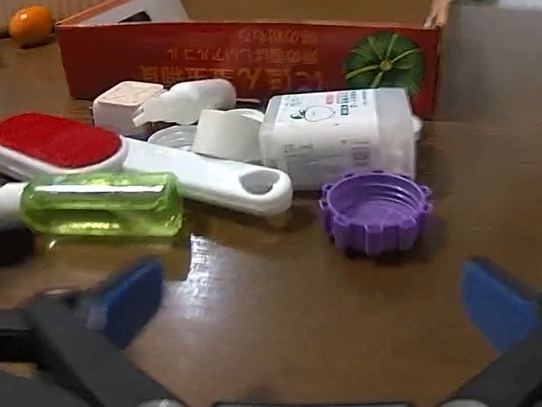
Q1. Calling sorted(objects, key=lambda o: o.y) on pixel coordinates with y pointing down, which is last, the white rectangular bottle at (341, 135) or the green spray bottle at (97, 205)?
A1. the green spray bottle

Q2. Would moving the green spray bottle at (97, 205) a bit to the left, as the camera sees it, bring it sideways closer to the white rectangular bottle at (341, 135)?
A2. no

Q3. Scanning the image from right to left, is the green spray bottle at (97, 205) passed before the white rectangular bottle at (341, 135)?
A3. no

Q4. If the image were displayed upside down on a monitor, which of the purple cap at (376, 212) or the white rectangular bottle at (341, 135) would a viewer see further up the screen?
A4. the purple cap

